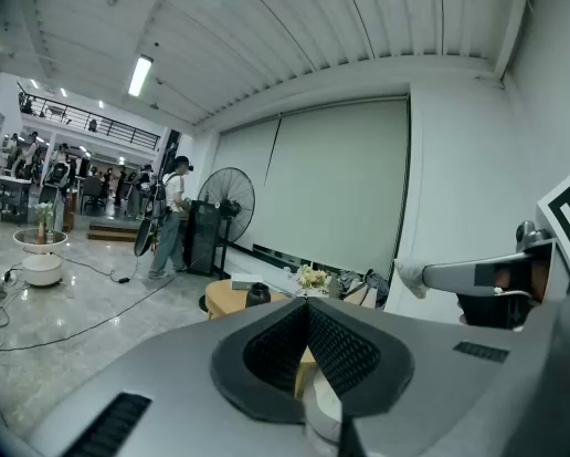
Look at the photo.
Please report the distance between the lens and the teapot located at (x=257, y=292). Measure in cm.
85.2 centimetres or so.

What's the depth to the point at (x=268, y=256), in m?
About 2.296 metres from the camera.

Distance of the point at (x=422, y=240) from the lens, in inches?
Roughly 39.5 inches.

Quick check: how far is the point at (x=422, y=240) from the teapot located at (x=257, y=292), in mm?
It comes to 1204 millimetres.

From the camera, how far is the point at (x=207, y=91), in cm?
Close to 228.5 centimetres.

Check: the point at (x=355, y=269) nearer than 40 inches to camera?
no

